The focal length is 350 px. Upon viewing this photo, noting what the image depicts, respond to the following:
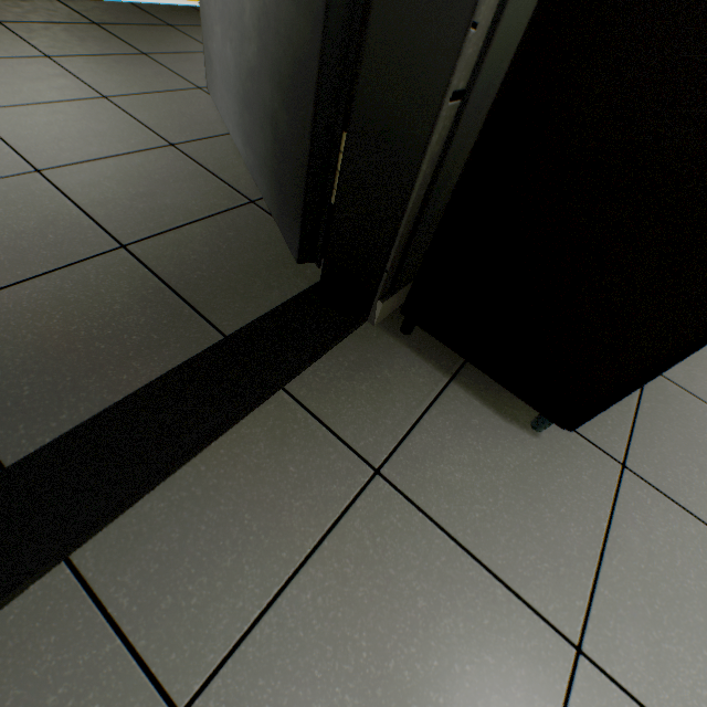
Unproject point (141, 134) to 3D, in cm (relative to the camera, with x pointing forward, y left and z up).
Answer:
(151, 90, 93)

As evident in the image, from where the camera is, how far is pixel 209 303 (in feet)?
3.33

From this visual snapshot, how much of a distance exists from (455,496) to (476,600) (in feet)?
0.65

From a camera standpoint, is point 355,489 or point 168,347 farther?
point 168,347

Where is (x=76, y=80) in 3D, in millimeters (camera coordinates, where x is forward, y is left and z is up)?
(1684, 1318, 1302)

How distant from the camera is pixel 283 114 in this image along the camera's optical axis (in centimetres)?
99

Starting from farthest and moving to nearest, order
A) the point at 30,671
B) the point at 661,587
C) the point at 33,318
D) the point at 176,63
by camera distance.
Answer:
the point at 176,63 → the point at 33,318 → the point at 661,587 → the point at 30,671

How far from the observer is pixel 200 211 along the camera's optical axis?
1267 millimetres

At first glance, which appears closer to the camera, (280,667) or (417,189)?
(280,667)

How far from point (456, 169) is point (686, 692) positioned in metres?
1.17

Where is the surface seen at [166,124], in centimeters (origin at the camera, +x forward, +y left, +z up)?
(161, 85, 104)

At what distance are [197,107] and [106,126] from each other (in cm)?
48

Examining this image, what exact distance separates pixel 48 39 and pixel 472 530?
3039 mm

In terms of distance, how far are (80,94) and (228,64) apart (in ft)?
2.55

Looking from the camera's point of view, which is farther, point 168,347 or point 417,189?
point 168,347

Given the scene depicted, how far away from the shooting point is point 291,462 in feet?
2.57

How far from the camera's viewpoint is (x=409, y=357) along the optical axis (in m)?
1.05

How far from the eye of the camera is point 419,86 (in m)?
0.66

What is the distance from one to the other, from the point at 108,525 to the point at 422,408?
2.36ft

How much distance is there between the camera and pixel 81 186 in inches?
47.7

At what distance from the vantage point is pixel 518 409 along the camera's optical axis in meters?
1.02

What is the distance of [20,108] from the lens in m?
1.43

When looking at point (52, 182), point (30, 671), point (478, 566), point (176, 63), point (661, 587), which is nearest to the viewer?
point (30, 671)
